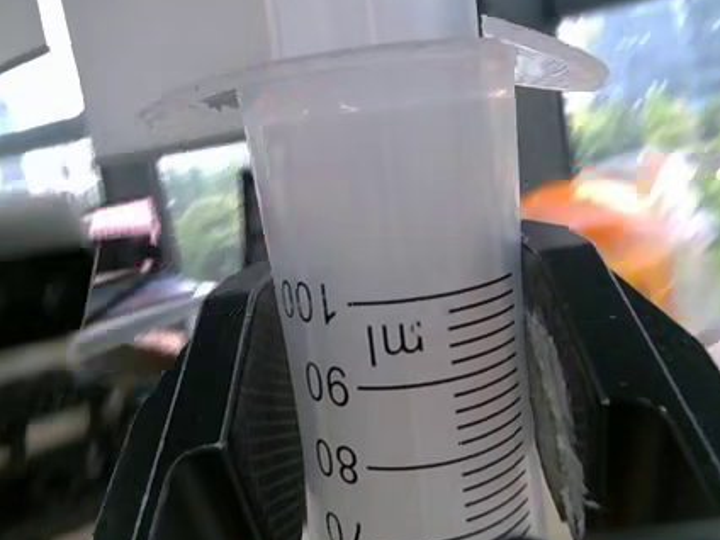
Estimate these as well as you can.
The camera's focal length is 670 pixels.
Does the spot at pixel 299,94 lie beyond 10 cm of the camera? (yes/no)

no

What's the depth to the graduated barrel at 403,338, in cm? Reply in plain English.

Along the camera's viewing axis, the graduated barrel at 403,338 is 8.1 cm out.

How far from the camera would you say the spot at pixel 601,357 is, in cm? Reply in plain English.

The distance from the camera to the spot at pixel 601,357 is 6.6 cm.

